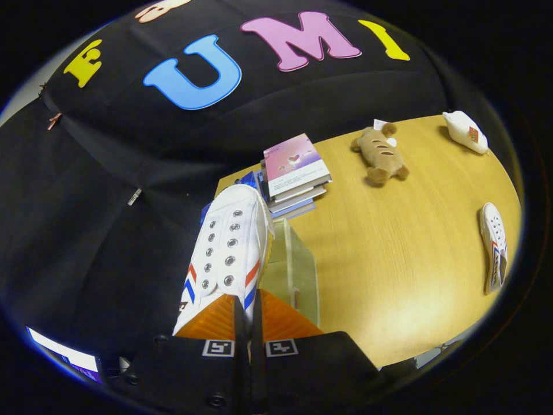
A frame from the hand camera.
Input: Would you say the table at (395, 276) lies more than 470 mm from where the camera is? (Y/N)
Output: N.
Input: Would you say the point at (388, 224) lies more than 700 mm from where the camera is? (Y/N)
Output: N.
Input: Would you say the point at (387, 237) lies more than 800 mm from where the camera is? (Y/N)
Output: N.
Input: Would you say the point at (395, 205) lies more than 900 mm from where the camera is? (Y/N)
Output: N.
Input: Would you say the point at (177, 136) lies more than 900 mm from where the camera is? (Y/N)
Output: N.
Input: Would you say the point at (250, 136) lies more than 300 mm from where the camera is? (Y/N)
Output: Y.
